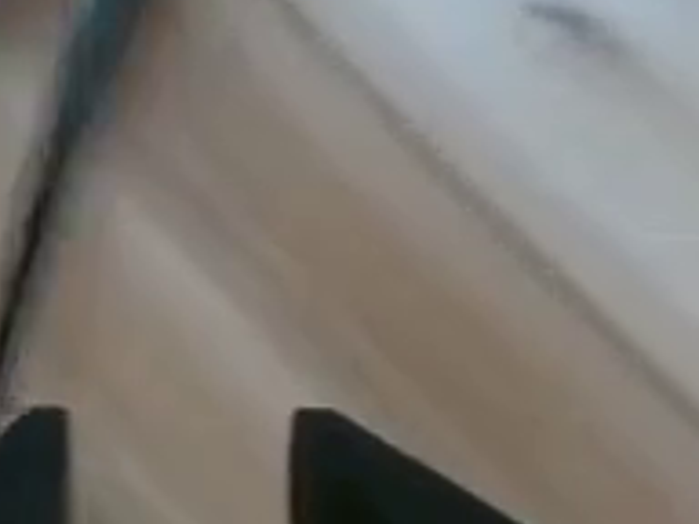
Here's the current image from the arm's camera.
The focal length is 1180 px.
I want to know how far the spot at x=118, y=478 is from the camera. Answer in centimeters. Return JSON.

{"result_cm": 16.8}

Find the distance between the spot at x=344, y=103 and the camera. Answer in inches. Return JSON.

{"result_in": 6.4}

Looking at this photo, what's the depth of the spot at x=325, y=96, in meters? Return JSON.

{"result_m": 0.164}

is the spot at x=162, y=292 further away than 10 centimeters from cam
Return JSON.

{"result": true}

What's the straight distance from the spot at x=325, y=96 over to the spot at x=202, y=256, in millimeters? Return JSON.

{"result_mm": 28}

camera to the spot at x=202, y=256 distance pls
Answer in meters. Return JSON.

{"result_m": 0.166}

